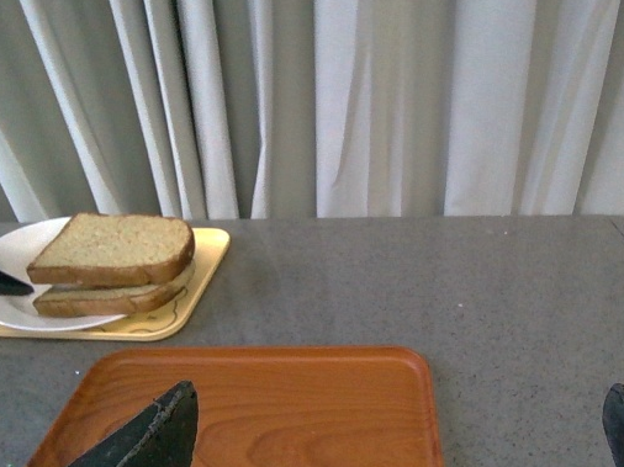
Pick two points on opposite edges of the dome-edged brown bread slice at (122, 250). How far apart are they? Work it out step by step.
Physical span: about 15.6 cm
Endpoints: (45, 248), (193, 252)
Apparent span = sqrt((193 - 45)^2 + (252 - 248)^2) = 148 px
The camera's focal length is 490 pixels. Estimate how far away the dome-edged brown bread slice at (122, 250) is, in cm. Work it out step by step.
Distance from the camera = focal length * physical span / apparent span = 490 * 15.6 / 148 = 51.6 cm
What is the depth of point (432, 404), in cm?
39.9
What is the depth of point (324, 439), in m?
0.381
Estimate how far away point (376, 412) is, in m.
0.403
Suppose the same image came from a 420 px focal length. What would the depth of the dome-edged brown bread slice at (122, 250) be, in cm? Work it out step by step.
Distance from the camera = focal length * physical span / apparent span = 420 * 15.6 / 148 = 44.3 cm
